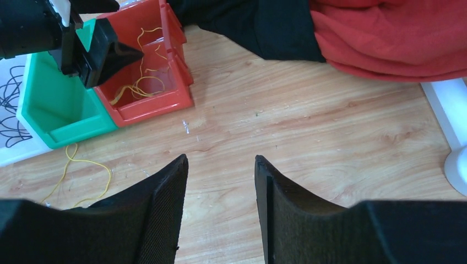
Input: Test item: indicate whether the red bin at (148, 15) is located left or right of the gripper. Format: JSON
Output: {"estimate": "left"}
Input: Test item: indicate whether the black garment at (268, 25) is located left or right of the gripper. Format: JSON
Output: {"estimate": "right"}
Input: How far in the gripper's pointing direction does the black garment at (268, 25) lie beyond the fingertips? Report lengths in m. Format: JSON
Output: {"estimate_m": 0.233}
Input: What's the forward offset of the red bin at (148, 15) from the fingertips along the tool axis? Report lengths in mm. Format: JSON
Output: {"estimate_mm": 306}
